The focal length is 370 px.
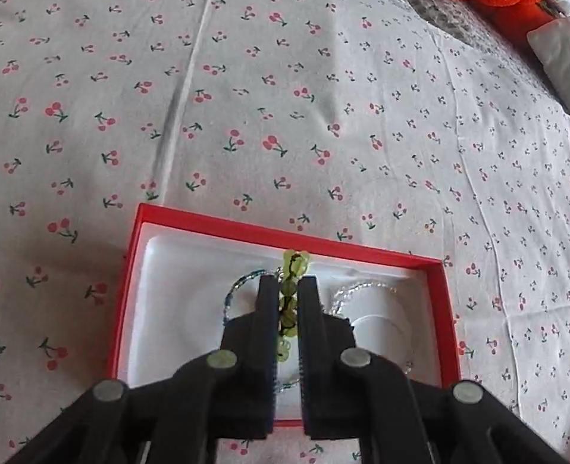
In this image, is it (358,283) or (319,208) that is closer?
(358,283)

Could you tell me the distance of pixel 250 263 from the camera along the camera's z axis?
0.593 ft

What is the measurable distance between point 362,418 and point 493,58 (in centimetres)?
58.1

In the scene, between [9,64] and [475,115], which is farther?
[475,115]

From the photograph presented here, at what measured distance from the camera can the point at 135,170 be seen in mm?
210

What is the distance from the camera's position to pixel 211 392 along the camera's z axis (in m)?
0.07

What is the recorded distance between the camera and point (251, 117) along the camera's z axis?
10.02 inches

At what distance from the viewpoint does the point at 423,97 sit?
36.0 centimetres

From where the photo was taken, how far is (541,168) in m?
0.42

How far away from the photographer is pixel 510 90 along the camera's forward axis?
16.95 inches

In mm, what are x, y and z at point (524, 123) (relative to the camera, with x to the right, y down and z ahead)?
(338, -144, 418)

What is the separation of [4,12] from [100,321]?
279 mm

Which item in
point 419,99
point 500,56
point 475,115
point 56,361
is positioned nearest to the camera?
point 56,361

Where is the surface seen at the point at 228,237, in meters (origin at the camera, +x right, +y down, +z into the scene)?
(-0.027, 0.003, 0.178)

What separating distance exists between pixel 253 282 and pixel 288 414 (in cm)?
7.2

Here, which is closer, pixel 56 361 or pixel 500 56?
pixel 56 361

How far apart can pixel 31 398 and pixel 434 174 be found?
358mm

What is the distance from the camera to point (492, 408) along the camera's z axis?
60 mm

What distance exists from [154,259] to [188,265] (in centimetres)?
1.6

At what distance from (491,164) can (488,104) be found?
0.09 m

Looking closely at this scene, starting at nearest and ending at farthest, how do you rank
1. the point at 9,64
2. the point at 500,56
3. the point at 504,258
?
the point at 9,64 < the point at 504,258 < the point at 500,56

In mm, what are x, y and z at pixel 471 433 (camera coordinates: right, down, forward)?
(35, 39, 56)

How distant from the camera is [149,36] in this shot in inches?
10.14
